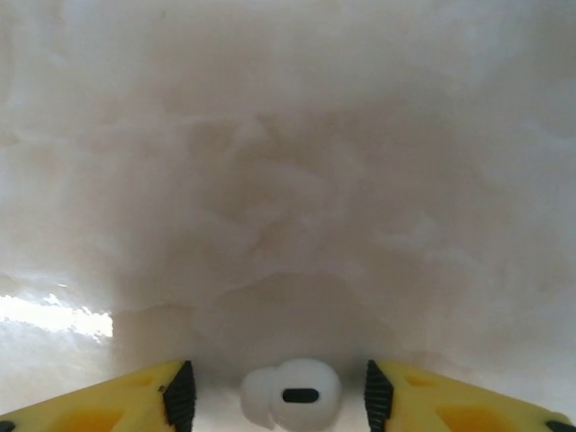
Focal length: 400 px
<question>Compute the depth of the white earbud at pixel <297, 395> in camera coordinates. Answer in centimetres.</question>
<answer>Somewhere near 8.1 cm.</answer>
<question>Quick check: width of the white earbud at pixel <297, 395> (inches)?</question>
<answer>Maybe 0.6 in.</answer>
